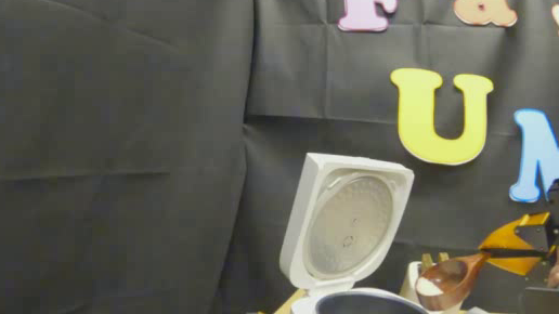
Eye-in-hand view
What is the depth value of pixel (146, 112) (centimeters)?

Its depth is about 83.6 centimeters.

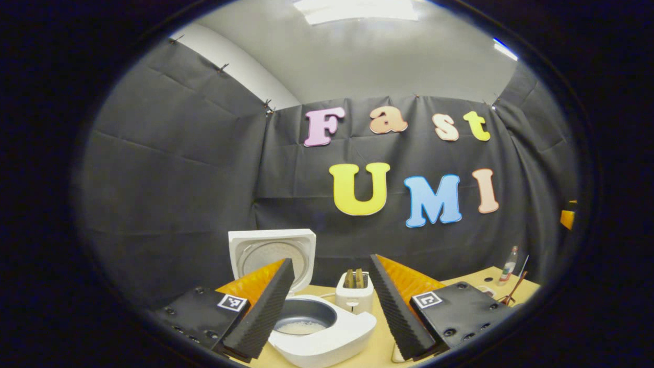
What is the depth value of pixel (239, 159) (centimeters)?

Its depth is about 99.5 centimeters.

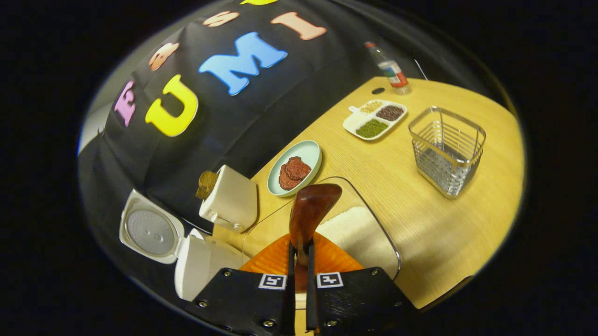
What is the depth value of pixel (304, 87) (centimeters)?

Its depth is about 60.8 centimeters.

